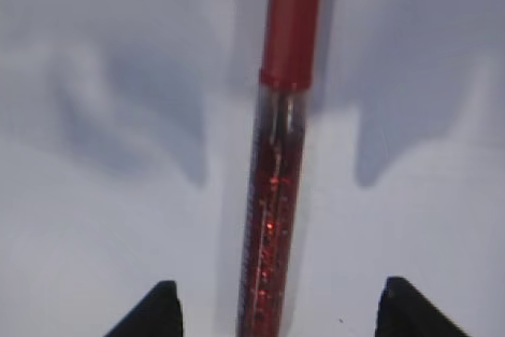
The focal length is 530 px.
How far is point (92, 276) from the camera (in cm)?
18.1
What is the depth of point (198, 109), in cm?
15.2
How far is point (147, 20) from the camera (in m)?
0.143
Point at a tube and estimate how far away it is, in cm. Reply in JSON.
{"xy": [274, 193], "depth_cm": 14.9}
